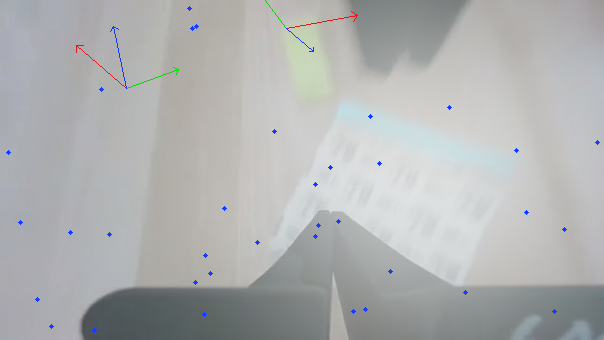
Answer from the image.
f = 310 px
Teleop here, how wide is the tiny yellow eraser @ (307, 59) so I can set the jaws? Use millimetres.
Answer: 23 millimeters.
